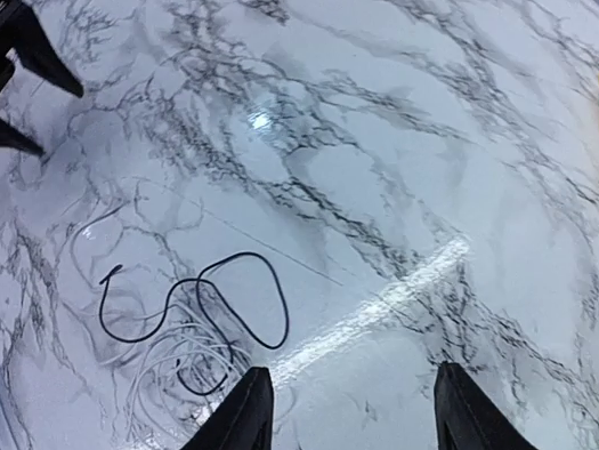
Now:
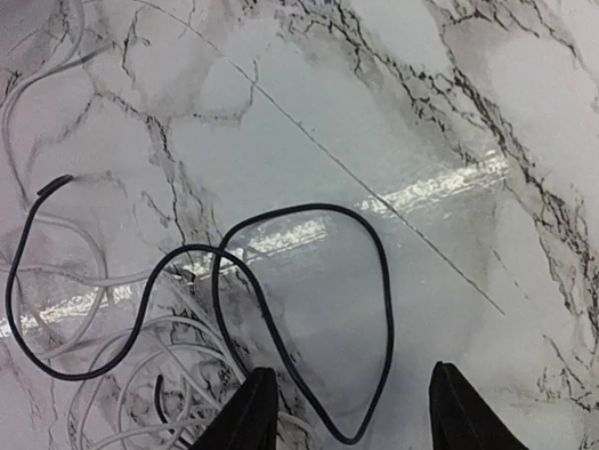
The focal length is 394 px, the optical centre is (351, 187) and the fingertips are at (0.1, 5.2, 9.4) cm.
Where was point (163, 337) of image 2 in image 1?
[178, 338]
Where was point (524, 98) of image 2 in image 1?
[329, 180]
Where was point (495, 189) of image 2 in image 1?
[321, 227]
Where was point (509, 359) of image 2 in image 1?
[351, 307]
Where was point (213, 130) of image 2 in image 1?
[187, 233]
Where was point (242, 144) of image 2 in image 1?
[201, 236]
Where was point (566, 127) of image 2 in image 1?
[356, 186]
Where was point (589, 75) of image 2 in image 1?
[367, 154]
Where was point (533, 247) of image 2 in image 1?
[348, 249]
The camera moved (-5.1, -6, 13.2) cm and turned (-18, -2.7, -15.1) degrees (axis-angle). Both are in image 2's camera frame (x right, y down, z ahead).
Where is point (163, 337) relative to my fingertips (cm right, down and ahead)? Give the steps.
Same point in image 1: (178, 338)
Lens distortion: large, but it has little effect on this depth
Without the rotation = (178, 338) rotated by (18, 2.7, 15.1) degrees = (192, 164)
Disparity in y = 164 - 337 = -173 px
Pixels from centre = 164 - 187 = -23 px
Depth = (focal length × move down - pixels from centre × move ahead) / disparity = (394 × (-6) - (-23) × 13.2) / (-173) = (-2364 - (-303.6)) / (-173) = -2060.4 / (-173) = 11.9 cm
Right of the camera ≈ -6.5 cm
Down from the camera ≈ 5.2 cm
From the fingertips = (right, down, depth) - fingertips = (-6.5, 5.2, 11.9) - (0.1, 5.2, 9.4) = (-6.6, 0.0, 2.5) cm
Would closing now pinch that exact spot? no
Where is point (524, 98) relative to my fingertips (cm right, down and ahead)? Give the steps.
Same point in image 1: (329, 180)
Lens distortion: too large to triangulate
Depth ≈ 12.8 cm
Right of the camera ≈ 6.1 cm
Down from the camera ≈ -3.1 cm
From the fingertips = (right, down, depth) - fingertips = (6.1, -3.1, 12.8) - (0.1, 5.2, 9.4) = (6.0, -8.3, 3.4) cm
Would closing now pinch that exact spot? no
